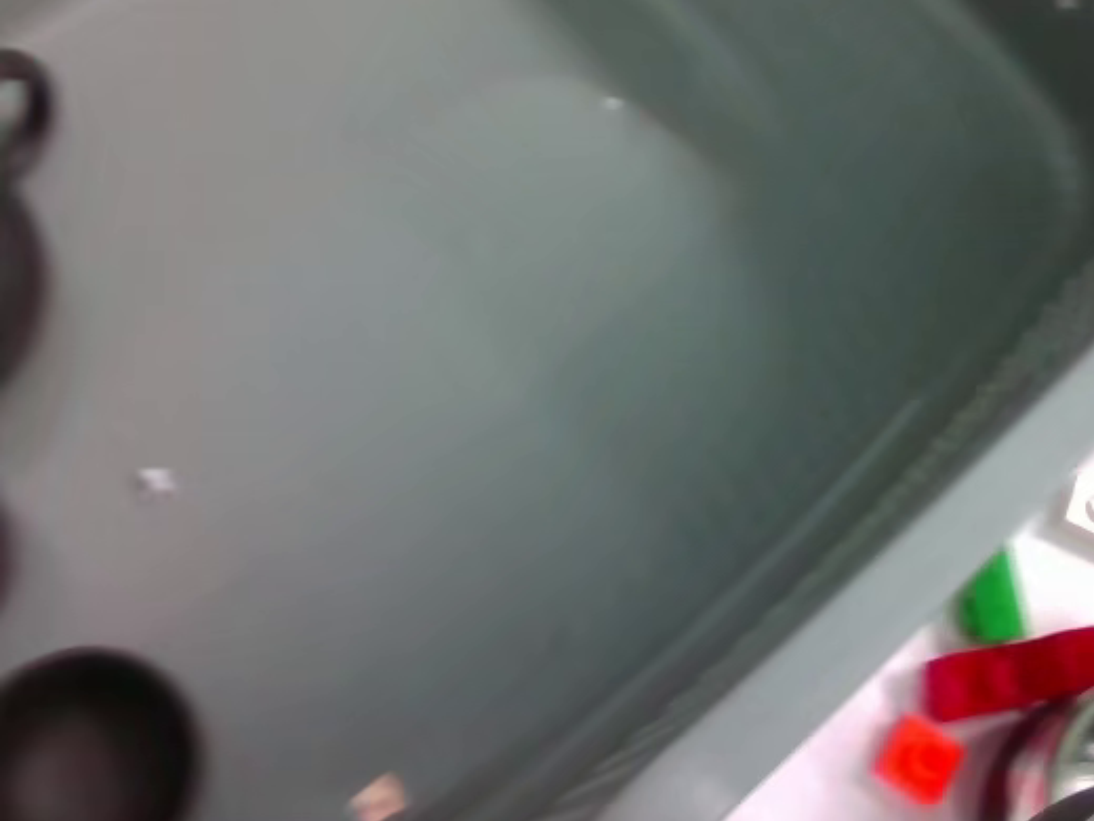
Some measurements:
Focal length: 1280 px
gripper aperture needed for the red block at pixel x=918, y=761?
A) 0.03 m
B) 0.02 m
B
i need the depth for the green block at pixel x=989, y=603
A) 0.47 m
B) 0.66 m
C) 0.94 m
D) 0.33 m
D
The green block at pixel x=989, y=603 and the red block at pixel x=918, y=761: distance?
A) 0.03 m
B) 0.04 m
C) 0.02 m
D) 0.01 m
B
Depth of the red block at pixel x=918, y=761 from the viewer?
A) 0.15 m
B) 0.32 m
B
